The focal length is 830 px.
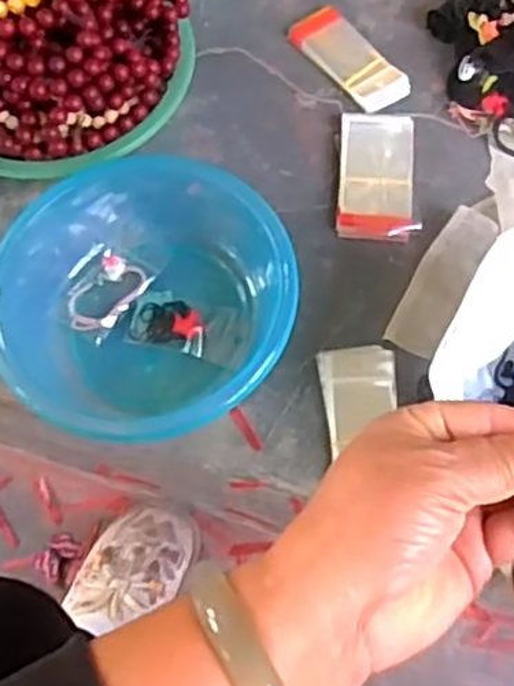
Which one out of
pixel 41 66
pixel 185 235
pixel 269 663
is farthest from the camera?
pixel 185 235

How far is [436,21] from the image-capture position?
30.89 inches

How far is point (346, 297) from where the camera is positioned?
697 mm

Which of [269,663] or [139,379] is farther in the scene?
[139,379]

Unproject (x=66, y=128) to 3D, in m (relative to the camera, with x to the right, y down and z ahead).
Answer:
(-0.150, -0.171, 0.662)

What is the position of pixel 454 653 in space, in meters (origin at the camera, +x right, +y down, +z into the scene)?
(0.180, 0.280, 0.764)

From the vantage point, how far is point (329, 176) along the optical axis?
2.410 ft

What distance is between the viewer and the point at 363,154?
727 mm

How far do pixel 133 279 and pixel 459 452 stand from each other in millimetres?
458

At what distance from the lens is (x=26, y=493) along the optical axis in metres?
0.84

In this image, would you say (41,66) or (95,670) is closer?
(95,670)

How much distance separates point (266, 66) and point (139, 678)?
0.64 metres

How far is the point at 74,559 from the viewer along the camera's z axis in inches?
32.42

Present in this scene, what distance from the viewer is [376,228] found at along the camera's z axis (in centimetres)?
70.2

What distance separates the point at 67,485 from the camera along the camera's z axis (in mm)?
844

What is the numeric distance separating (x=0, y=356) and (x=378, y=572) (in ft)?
1.43

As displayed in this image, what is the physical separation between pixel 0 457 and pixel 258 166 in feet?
1.26

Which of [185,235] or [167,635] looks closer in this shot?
[167,635]

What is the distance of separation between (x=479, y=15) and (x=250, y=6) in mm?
230

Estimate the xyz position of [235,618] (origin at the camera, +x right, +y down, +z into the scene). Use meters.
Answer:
(-0.006, 0.089, 0.283)

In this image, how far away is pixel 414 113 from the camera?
759mm

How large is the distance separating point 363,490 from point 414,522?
0.067ft

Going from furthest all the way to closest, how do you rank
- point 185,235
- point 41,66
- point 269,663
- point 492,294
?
point 185,235 > point 41,66 > point 492,294 > point 269,663
